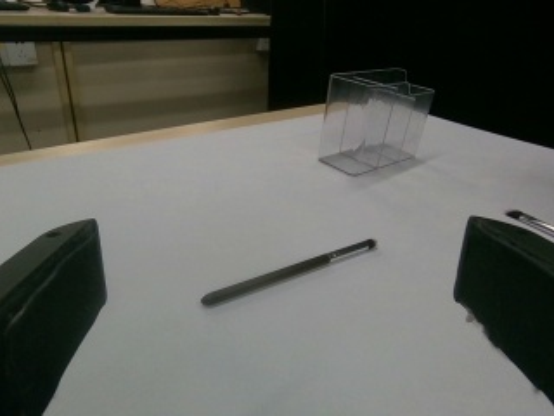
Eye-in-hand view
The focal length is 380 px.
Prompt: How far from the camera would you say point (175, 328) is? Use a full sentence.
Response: The range from the camera to point (175, 328) is 0.22 m.

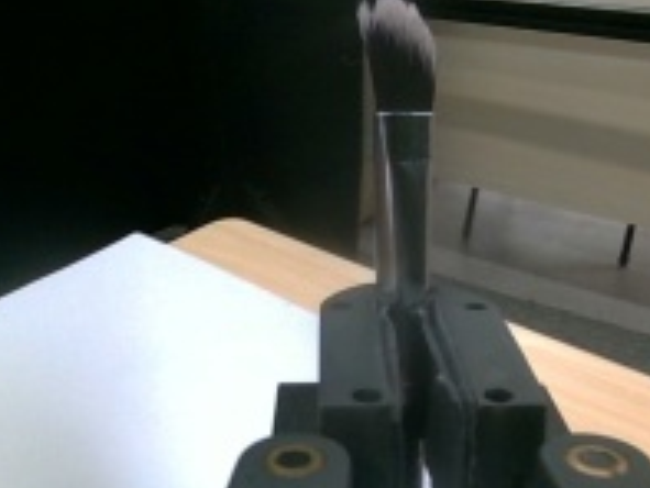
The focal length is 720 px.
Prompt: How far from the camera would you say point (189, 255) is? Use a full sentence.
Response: The range from the camera to point (189, 255) is 0.60 m.

